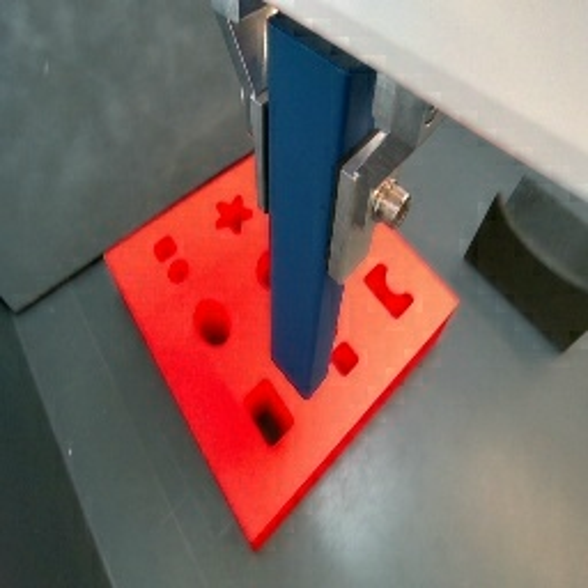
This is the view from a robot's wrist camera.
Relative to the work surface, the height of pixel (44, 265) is 21mm.
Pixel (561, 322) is 24mm above the work surface.
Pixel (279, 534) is 0mm above the work surface.
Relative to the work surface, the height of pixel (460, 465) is 0mm.
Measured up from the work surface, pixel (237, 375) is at 50mm.
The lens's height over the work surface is 310mm.
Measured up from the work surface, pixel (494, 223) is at 51mm.
